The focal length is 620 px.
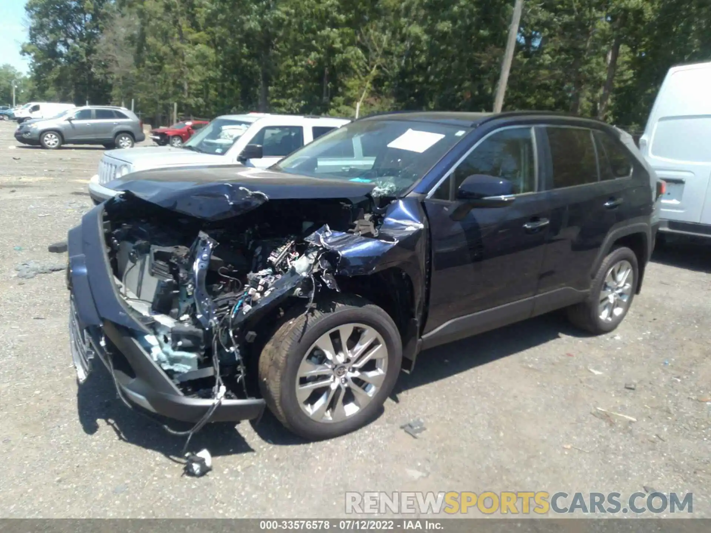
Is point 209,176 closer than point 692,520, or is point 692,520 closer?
point 692,520

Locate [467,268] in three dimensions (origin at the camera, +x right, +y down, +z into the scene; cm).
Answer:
(73, 2, 400)

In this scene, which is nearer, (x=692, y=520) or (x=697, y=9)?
(x=692, y=520)

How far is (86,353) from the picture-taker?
3.31m

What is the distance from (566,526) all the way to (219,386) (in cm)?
188

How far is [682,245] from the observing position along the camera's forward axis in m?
9.85

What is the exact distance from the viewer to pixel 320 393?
357 centimetres

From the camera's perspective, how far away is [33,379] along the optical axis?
411cm

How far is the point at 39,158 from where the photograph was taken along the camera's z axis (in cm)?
2014

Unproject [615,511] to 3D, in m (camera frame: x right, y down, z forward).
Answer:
(1.34, 1.27, 3.18)

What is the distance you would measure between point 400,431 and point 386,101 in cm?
2697

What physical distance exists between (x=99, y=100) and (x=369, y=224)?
68.7 meters

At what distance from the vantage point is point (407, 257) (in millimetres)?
3584

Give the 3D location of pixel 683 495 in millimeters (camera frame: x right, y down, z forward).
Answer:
(1781, 1246, 3340)

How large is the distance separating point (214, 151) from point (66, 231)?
2308 millimetres

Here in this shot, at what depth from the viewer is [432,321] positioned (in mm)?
3932

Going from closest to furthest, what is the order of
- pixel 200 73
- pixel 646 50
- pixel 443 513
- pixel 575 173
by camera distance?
pixel 443 513 → pixel 575 173 → pixel 646 50 → pixel 200 73

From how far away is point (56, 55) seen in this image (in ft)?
212

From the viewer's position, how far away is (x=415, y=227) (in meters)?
3.64

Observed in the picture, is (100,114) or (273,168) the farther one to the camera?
(100,114)

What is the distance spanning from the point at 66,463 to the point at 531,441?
265cm

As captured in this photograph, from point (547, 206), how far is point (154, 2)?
39599mm

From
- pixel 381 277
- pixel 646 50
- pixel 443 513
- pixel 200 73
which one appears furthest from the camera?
pixel 200 73
